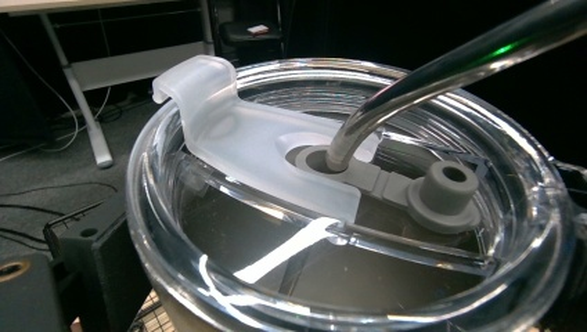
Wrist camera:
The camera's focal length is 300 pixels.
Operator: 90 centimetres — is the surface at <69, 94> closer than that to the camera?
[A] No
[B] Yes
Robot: [A] No
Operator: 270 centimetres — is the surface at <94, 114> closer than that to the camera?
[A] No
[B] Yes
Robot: [B] Yes
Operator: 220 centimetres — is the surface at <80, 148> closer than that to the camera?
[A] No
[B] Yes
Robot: [B] Yes
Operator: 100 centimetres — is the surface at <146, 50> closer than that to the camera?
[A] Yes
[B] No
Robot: [B] No
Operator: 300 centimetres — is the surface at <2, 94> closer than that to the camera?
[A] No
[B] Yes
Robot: [B] Yes
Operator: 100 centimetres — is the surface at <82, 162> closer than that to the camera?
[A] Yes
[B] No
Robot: [B] No
